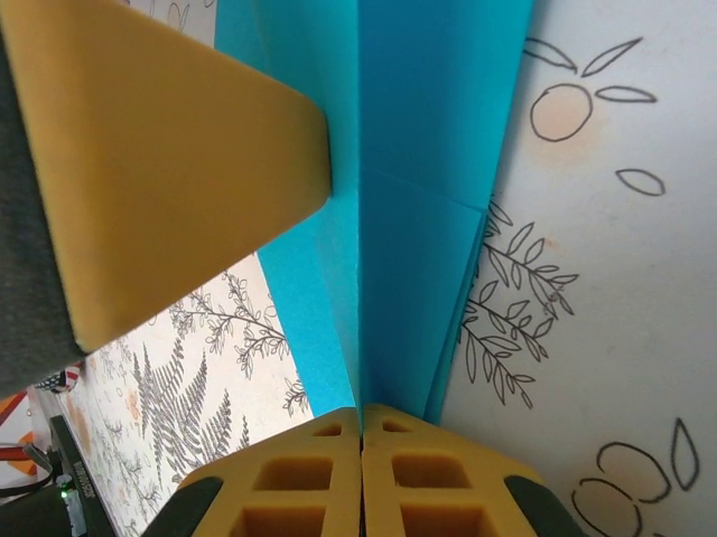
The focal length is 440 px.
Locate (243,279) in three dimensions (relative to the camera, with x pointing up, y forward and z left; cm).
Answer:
(-0.3, 13.3, 3.5)

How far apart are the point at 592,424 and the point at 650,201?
3.3 cm

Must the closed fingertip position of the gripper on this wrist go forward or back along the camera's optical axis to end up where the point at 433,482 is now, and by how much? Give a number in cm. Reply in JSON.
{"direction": "back", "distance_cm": 2.0}

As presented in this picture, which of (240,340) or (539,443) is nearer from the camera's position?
(539,443)

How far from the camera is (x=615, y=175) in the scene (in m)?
0.06

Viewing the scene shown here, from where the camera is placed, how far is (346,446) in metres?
0.07

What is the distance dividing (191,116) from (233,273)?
0.09 m

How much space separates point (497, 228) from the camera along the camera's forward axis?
72 mm

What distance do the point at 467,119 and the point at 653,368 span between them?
44 millimetres

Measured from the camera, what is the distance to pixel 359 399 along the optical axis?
8.7 centimetres

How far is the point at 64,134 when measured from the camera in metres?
0.04

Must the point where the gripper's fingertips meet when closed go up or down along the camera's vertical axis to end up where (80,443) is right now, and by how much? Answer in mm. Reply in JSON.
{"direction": "down", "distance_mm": 116}

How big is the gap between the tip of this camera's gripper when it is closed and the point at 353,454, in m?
0.02

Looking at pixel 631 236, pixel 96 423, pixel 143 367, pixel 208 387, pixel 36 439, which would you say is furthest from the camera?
pixel 36 439

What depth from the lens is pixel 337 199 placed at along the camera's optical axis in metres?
0.09

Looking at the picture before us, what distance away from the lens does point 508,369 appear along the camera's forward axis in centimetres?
7.4

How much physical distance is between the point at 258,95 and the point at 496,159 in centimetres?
3.7

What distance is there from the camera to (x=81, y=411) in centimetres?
34.8

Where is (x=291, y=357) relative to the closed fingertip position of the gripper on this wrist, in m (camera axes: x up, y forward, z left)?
(0.010, 0.027, 0.019)

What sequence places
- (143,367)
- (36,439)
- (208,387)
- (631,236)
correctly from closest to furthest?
(631,236), (208,387), (143,367), (36,439)

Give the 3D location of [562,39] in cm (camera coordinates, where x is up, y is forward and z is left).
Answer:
(3.2, 6.1, -2.8)

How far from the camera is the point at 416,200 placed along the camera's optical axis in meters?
0.07

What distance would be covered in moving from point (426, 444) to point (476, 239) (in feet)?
0.12

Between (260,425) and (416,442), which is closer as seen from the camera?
(416,442)

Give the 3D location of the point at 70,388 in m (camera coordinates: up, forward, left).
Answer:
(-0.085, 0.307, 0.204)

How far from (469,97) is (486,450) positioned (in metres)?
0.06

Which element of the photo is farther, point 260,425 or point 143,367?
point 143,367
